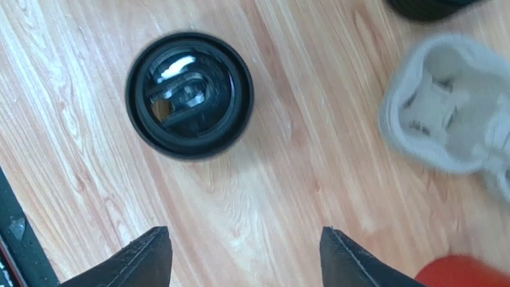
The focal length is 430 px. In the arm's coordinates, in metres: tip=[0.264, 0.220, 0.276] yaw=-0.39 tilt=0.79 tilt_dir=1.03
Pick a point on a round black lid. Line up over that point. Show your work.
Round black lid: pixel (190, 79)
Going straight down, the gripper lands at: (208, 175)
Offset right in the image ≈ -0.016 m
Offset up in the image ≈ 0.073 m
Image right, in the arm's axes = (cos(yaw), sin(yaw)) = (cos(-0.39), sin(-0.39)) = (0.925, -0.380)
Image up, in the arm's axes = (-sin(yaw), cos(yaw)) = (0.380, 0.925)
Move = offset right × image right + offset up × image up = -0.016 × (0.925, -0.380) + 0.073 × (0.380, 0.925) = (0.013, 0.074) m
New position = tip + move = (0.264, 0.220) + (0.013, 0.074) = (0.277, 0.294) m
Distance to move = √(0.013² + 0.074²) = 0.075 m
Lined up before moving (within 0.02 m)? 0.075 ≥ 0.02, so no
